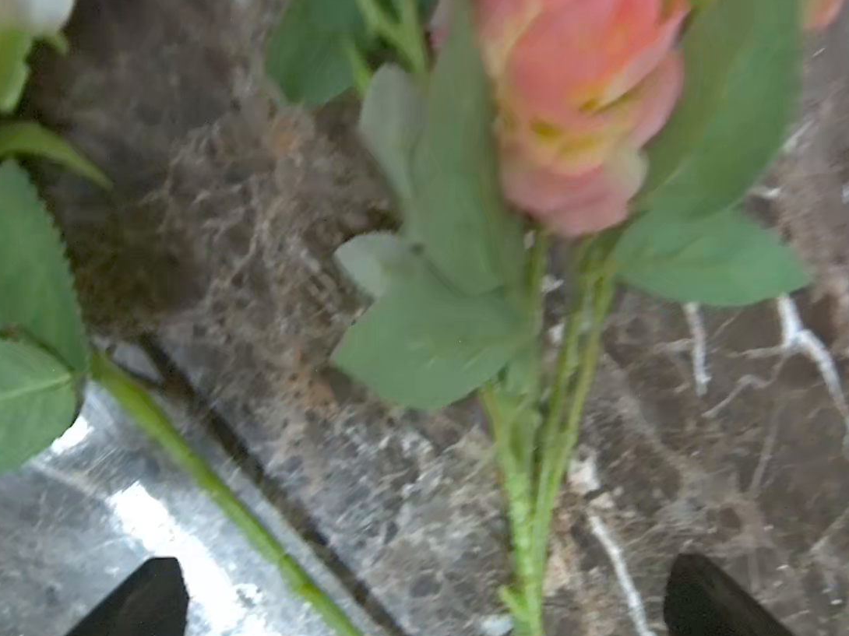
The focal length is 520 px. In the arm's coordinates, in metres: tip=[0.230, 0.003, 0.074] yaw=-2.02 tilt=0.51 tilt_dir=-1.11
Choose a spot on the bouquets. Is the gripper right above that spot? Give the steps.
Bouquets: pixel (579, 89)
Going straight down, the gripper lands at: (350, 452)
Error right in the picture ≈ 0.040 m
Error up in the picture ≈ 0.089 m
Picture right, in the arm's axes = (cos(yaw), sin(yaw)) = (cos(-2.02), sin(-2.02)) = (-0.434, -0.901)
Picture up, in the arm's axes = (-sin(yaw), cos(yaw)) = (0.901, -0.434)
Move = error right * picture right + error up * picture up = 0.040 * (-0.434, -0.901) + 0.089 * (0.901, -0.434) = (0.063, -0.075) m
Target = tip + move = (0.230, 0.003) + (0.063, -0.075) = (0.293, -0.072) m
Length of the move = sqrt(0.063^2 + (-0.075)^2) = 0.098 m
Lined up (within 0.02 m)? 0.098 >= 0.02, so no
